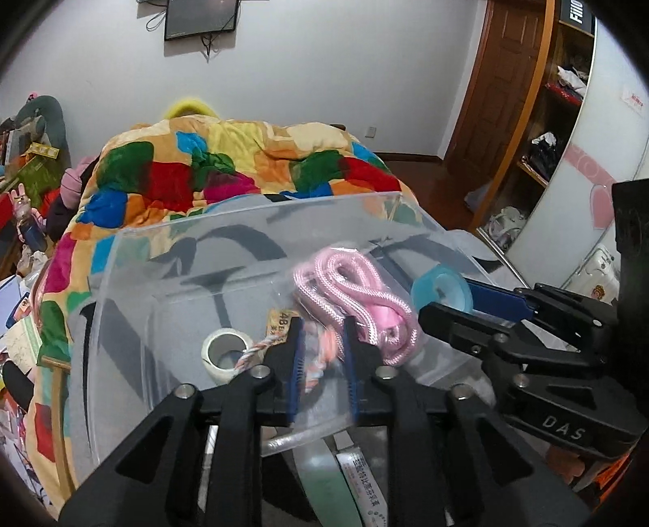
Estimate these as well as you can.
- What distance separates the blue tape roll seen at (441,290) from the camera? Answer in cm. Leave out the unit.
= 13.3
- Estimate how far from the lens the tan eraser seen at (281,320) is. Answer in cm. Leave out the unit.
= 18.1
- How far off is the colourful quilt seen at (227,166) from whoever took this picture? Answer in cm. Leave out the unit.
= 61.1
